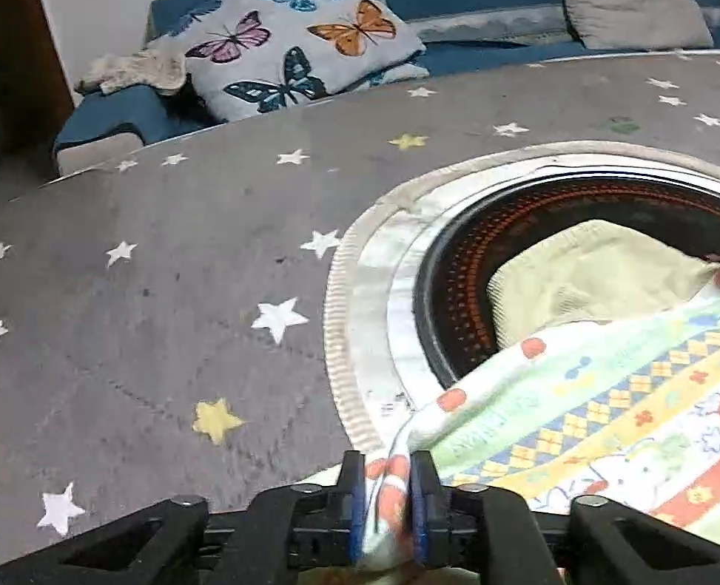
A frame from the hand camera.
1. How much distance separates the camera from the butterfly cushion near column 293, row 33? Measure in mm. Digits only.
1335
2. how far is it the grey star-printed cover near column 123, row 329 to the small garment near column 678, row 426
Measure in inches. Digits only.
10.0
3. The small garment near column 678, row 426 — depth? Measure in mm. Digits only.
159
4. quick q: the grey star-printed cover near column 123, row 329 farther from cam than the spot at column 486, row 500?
Yep
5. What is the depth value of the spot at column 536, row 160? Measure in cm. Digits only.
34.6
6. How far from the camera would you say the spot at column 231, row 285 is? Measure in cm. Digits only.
28.2
